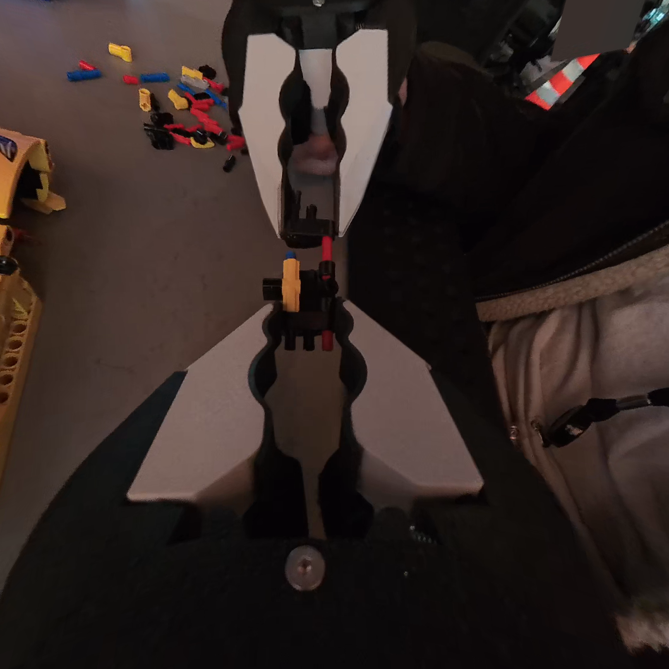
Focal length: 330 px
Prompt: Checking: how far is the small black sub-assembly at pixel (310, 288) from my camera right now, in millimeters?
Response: 149 millimeters

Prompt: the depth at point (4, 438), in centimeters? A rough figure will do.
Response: 12 centimeters

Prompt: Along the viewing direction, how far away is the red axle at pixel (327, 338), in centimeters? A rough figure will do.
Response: 14 centimeters

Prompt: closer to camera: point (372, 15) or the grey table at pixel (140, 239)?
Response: Point (372, 15)

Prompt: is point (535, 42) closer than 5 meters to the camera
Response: Yes

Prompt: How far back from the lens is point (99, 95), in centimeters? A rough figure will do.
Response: 24 centimeters

